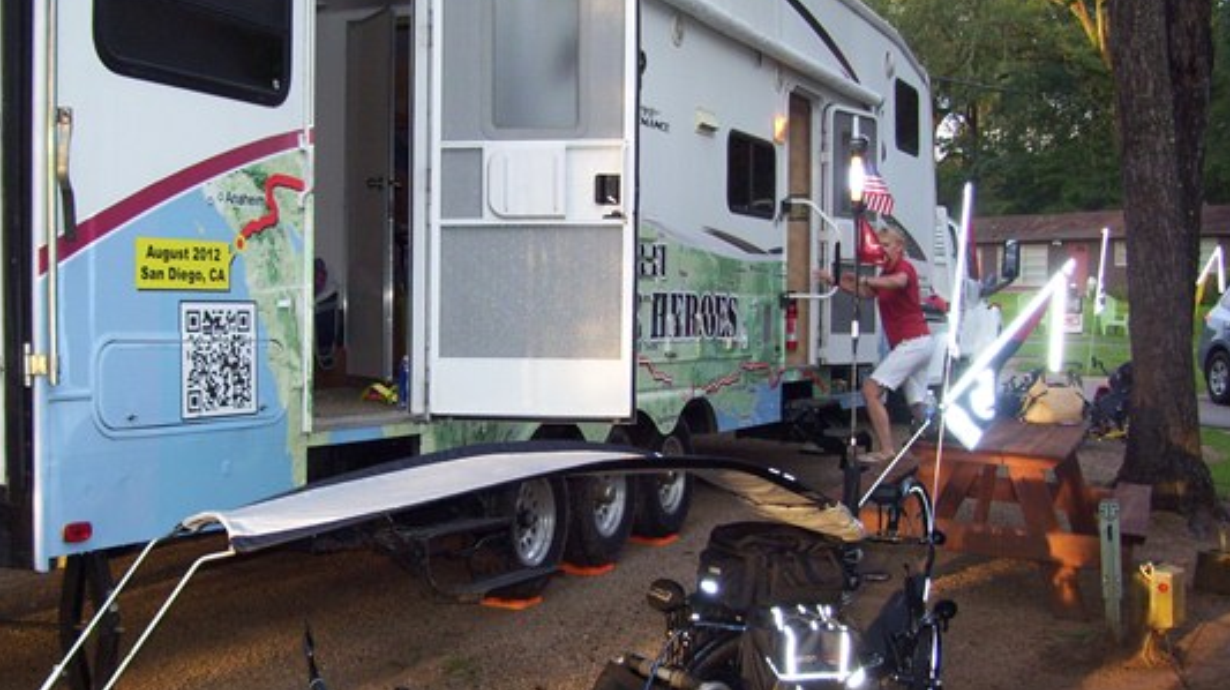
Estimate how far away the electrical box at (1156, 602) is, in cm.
677.5
